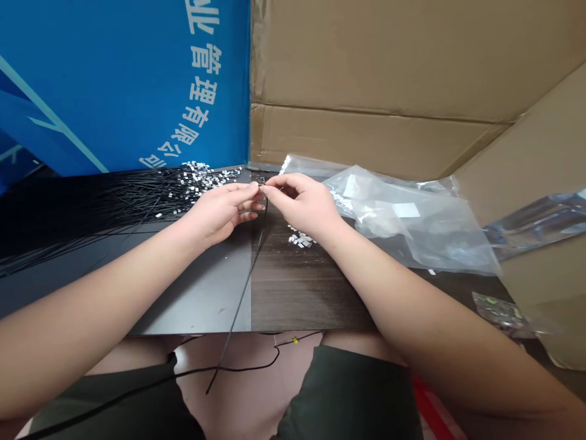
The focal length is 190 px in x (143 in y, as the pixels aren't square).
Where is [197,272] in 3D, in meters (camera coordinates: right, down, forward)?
(-0.140, 0.101, 0.264)

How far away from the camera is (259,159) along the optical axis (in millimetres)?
463

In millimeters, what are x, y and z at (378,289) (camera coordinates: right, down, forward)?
(94, 103, 236)

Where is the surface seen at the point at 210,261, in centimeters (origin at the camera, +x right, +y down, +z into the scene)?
(-12.7, 8.4, 28.0)

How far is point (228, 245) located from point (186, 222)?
10.7cm

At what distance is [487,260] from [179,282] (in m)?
0.411

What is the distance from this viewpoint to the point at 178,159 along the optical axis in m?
0.403

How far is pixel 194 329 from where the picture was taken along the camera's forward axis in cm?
20.9

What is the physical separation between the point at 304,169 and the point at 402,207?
0.716 ft

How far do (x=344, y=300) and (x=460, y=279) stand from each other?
0.195 metres

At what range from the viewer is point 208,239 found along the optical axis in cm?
23.6

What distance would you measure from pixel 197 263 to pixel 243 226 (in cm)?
11.3

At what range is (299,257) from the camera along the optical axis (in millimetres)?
314

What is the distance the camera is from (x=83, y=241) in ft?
0.869

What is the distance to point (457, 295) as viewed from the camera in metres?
0.318

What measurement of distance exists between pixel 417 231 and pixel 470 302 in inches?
5.50

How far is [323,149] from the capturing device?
17.90 inches

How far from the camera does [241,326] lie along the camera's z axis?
221 mm

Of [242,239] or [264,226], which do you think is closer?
[242,239]
